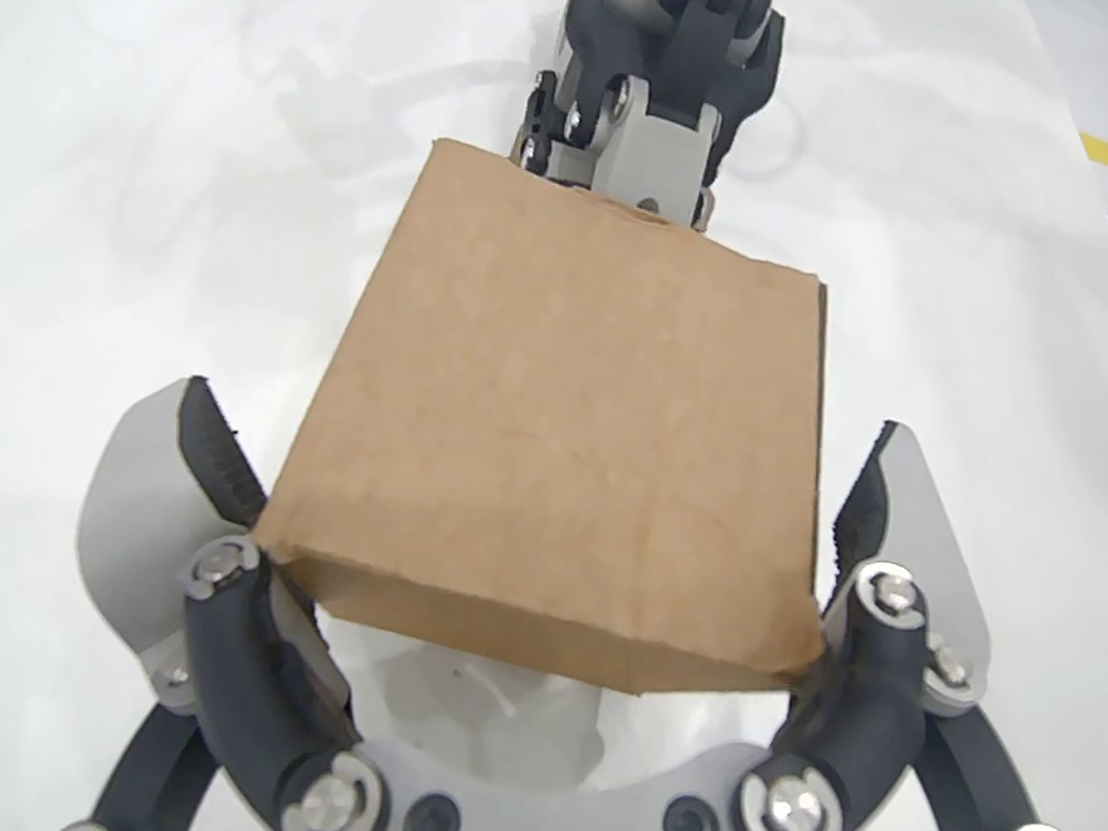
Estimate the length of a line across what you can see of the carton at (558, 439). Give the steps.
Actual size ≈ 8.0 cm
Edge pixels: (334, 355), (815, 536)
Size in the image = √((815 − 334)² + (536 − 355)²) = 514 px
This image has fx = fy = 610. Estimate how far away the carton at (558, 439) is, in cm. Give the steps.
Depth = focal length × actual size ÷ size in the image = 610 × 8.0 ÷ 514 = 9.5 cm
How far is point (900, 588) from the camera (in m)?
0.083
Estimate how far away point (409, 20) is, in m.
0.244
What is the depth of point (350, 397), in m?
0.089
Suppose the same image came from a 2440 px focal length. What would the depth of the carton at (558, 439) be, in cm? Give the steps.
Depth = focal length × actual size ÷ size in the image = 2440 × 8.0 ÷ 514 = 38.0 cm
